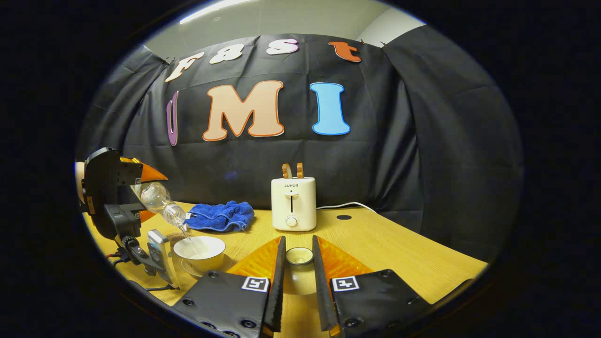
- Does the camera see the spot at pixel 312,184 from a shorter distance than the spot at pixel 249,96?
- Yes.
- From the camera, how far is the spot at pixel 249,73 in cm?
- About 62.4 cm.
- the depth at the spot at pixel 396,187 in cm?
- About 61.4 cm.
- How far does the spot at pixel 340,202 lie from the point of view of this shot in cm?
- About 67.1 cm.
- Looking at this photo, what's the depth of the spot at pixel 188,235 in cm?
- About 30.2 cm.
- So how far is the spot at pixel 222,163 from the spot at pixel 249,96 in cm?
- About 39.0 cm.
